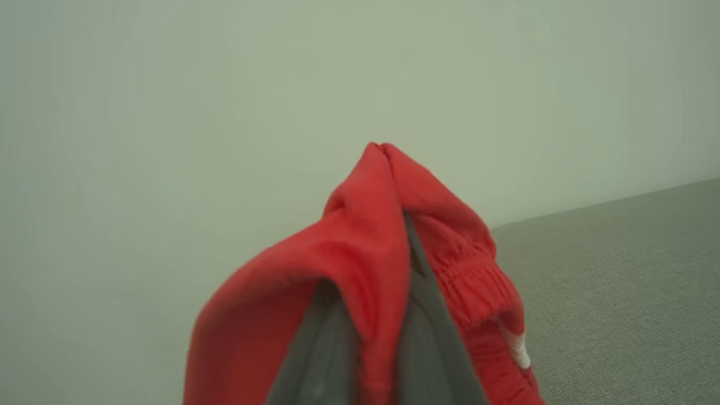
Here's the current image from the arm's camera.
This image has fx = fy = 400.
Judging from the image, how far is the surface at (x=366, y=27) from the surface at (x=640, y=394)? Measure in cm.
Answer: 48.0 cm
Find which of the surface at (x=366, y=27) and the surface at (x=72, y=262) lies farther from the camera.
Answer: the surface at (x=72, y=262)
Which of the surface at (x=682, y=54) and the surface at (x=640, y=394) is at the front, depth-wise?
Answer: the surface at (x=640, y=394)
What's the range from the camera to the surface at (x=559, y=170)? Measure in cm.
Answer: 59.0 cm
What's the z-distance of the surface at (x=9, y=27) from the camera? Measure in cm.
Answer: 49.3 cm
